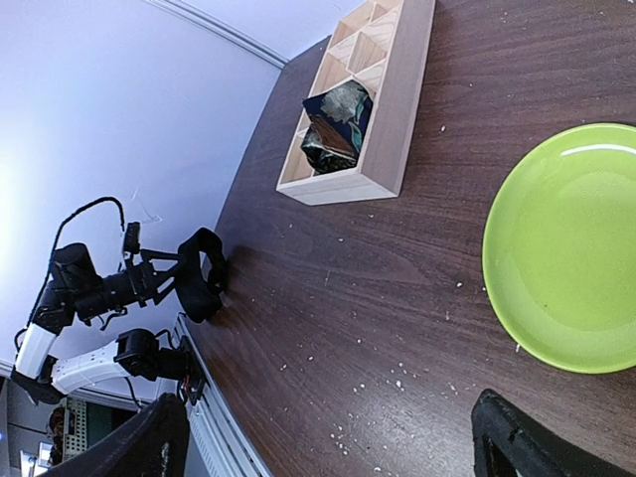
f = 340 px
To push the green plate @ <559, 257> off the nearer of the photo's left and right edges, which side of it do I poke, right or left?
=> left
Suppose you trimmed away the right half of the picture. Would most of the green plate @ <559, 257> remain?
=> no
